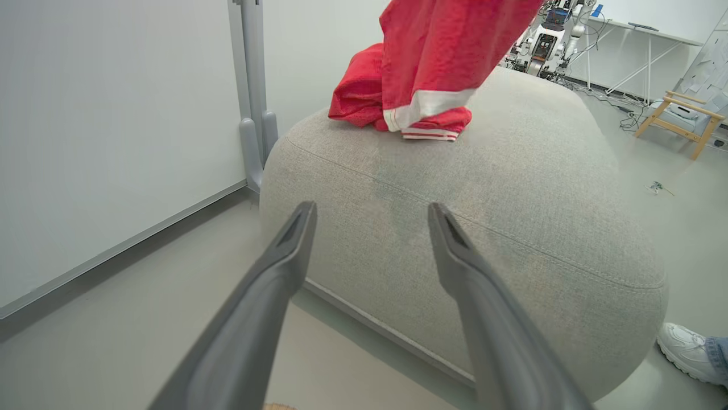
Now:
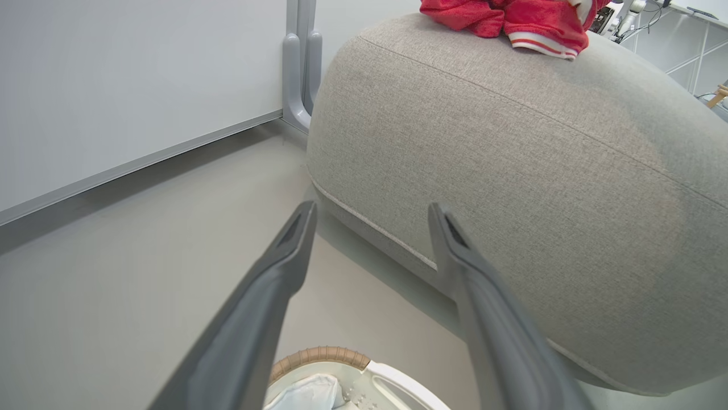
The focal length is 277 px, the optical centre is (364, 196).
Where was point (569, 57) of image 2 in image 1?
[450, 139]
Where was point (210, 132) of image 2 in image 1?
[181, 211]
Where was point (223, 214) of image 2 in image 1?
[196, 284]
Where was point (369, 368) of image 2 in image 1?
out of view
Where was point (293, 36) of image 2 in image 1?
[248, 120]
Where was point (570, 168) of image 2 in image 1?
hidden
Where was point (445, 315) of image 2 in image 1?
[396, 356]
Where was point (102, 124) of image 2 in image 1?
[85, 223]
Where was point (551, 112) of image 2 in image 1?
[425, 195]
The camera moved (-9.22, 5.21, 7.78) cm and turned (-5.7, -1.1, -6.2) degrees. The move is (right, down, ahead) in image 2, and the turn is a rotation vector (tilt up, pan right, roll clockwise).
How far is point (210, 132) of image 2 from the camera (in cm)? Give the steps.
Match in image 1: (181, 211)
Lens distortion: small
Corrected for the turn = (181, 211) rotated by (5.7, 1.1, 6.2) degrees = (189, 164)
Shift in y = 164 - 132 = 32 px
Pixels from centre = 164 - 196 = -32 px
Depth = (focal length × move down - pixels from centre × move ahead) / shift = (277 × 5.21 - (-32) × 7.78) / 32 = (1443.17 - (-248.96)) / 32 = 1692.13 / 32 = 52.9 cm
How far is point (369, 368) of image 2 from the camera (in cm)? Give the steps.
Match in image 1: out of view, so can't triangulate
Depth by eye ≈ 22.5 cm
